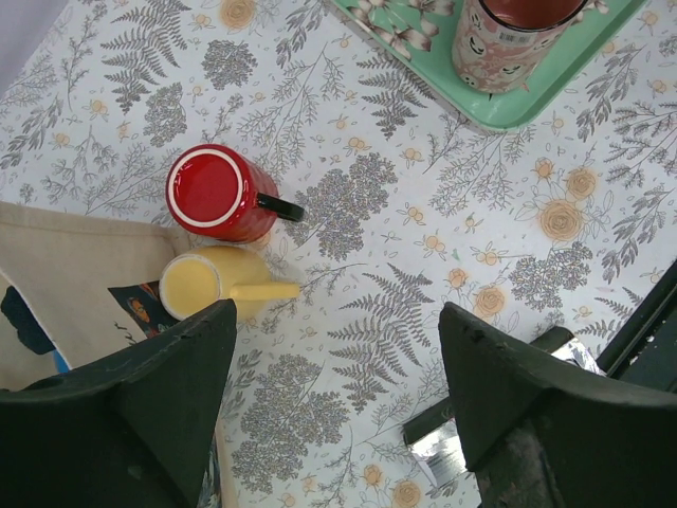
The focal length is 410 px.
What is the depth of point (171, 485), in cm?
9.5
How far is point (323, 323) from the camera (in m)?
0.43
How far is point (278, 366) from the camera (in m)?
0.44
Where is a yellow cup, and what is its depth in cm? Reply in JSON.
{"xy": [205, 275], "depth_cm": 34.3}
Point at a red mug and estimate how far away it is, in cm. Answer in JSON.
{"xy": [222, 196], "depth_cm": 36.1}
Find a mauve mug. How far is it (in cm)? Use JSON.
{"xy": [504, 39], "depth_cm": 31.6}
